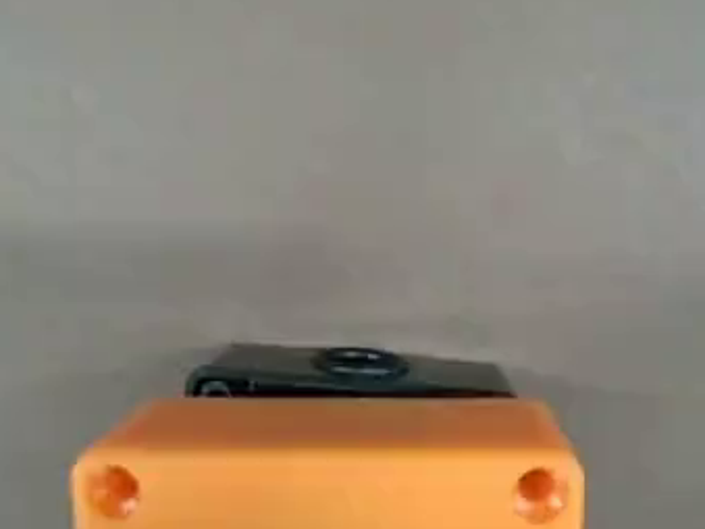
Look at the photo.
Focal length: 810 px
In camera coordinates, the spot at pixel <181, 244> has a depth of 0.196 m.
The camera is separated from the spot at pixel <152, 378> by 0.199 m.
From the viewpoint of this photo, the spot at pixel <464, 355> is 0.193 m away.
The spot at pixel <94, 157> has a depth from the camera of 0.196 m.
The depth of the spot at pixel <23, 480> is 0.203 m.
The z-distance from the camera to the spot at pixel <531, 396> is 0.193 m.
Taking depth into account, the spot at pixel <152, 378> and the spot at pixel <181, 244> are 0.034 m apart.
